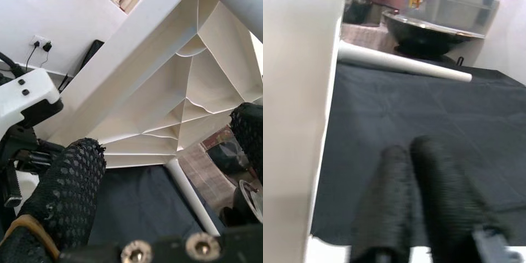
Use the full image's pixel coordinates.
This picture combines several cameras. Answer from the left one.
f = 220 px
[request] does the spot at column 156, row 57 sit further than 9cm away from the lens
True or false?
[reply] True
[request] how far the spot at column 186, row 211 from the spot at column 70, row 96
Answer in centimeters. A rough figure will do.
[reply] 48cm
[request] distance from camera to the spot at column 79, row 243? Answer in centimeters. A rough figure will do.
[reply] 7cm
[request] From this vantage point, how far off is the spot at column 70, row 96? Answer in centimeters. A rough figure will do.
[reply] 24cm
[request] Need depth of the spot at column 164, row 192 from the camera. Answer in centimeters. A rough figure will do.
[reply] 58cm
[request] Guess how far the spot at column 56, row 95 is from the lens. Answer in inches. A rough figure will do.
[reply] 7in
